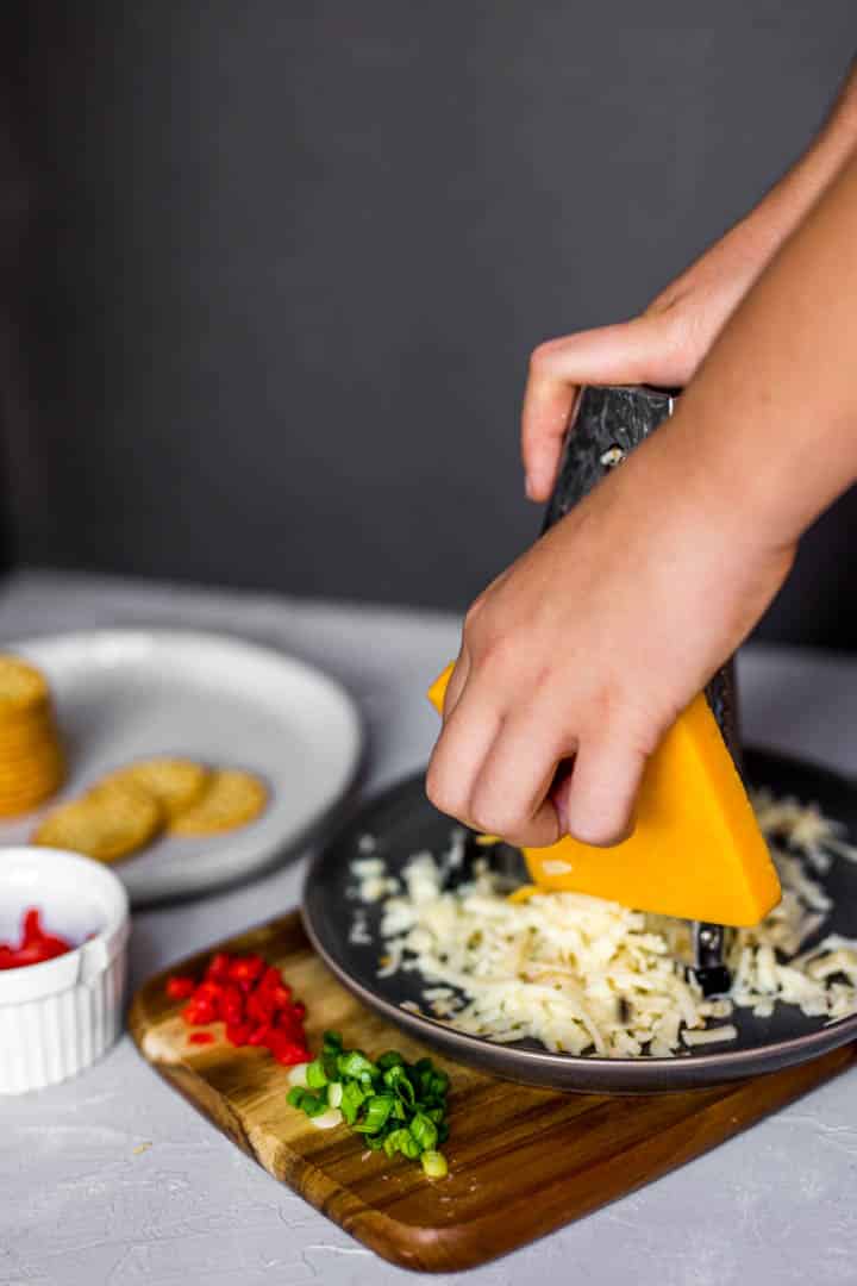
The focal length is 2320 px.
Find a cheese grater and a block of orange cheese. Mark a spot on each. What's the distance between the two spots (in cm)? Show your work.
Cheese grater: at (579, 473), depth ≈ 71.9 cm
Block of orange cheese: at (675, 836), depth ≈ 68.2 cm
Difference across the image ≈ 11.2 cm
Depth difference = 71.9 - 68.2 = 3.7 cm
Total distance = √(difference across the image² + depth difference²) = √(11.2² + 3.7²) = 11.8 cm
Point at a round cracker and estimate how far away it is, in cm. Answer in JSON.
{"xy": [102, 822], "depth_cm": 86.2}
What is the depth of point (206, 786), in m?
0.916
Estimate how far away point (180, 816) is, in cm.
89.1
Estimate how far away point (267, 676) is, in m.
1.018
